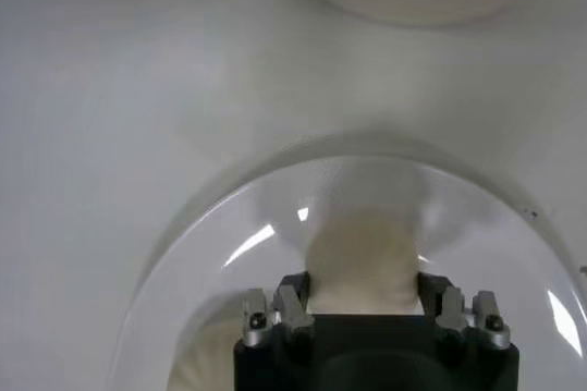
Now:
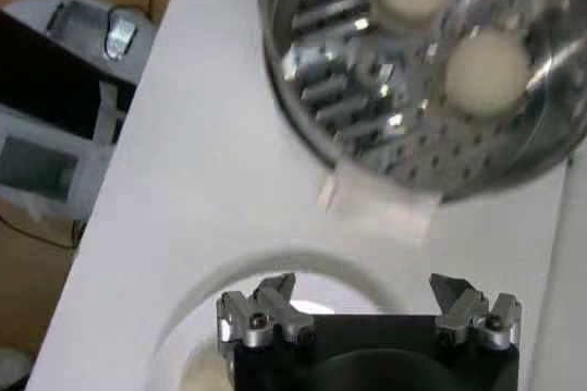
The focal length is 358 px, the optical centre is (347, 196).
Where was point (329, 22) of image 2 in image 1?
out of view
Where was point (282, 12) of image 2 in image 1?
out of view
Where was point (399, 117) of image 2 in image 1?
out of view
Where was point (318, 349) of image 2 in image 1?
on the gripper
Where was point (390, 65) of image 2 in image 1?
out of view
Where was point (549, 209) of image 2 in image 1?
out of view
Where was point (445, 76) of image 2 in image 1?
out of view
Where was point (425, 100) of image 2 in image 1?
out of view
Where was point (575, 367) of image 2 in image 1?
out of view
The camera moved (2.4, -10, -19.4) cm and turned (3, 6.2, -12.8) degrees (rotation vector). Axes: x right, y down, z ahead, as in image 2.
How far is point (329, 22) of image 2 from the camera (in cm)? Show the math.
Same point in image 1: out of view, so can't triangulate
Depth ~ 33.3 cm
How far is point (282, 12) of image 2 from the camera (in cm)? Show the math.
Same point in image 1: out of view, so can't triangulate
Depth ~ 31.9 cm
